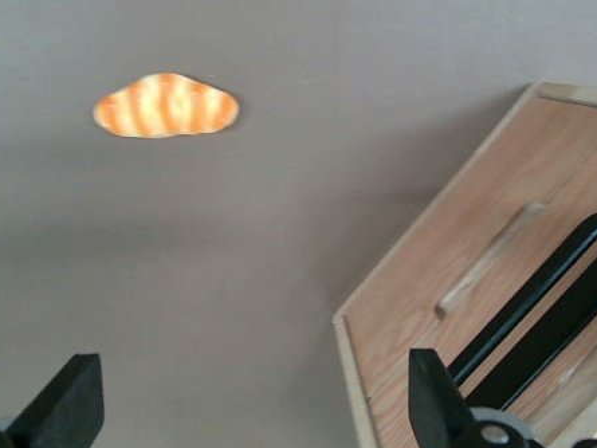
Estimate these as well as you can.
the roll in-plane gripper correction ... Left: 111 mm / up: 53 mm
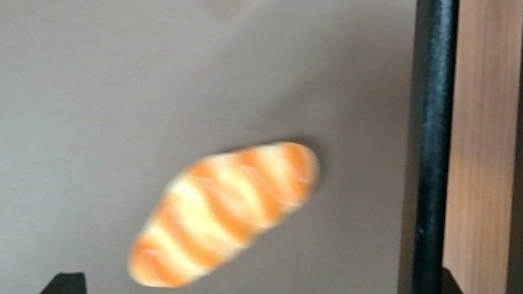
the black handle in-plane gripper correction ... Right: 45 mm / up: 49 mm
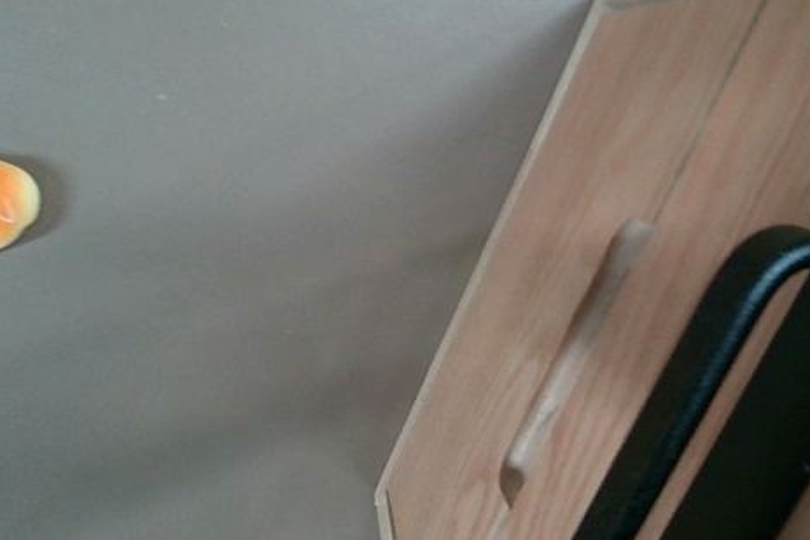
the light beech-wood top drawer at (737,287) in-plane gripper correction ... Right: 57 mm / up: 63 mm
